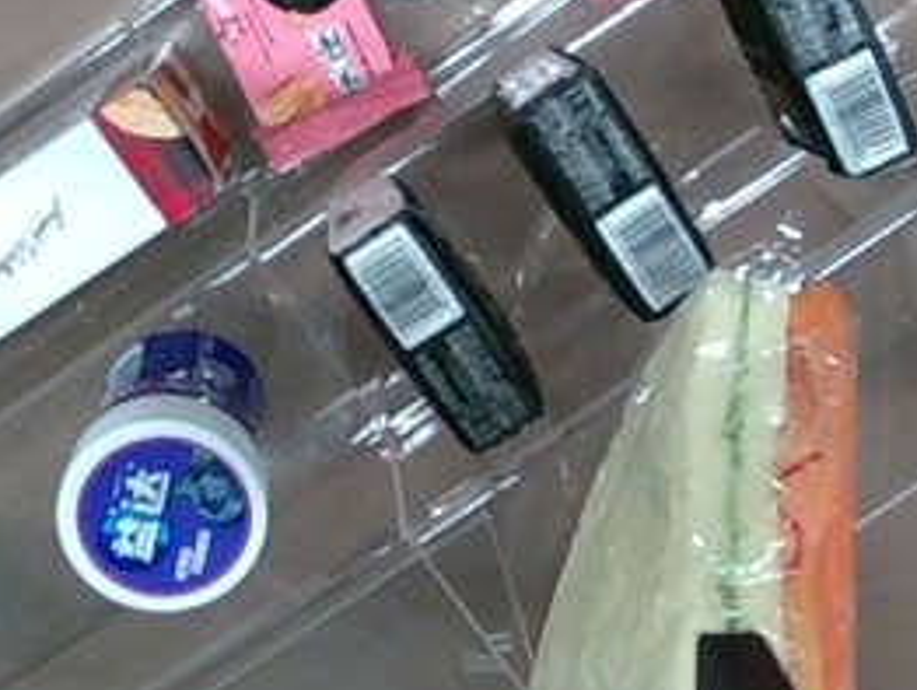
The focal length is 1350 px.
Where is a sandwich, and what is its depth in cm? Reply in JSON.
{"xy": [719, 534], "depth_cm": 32.2}
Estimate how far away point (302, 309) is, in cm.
49.8
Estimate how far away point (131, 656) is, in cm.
52.0
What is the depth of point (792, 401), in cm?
34.3
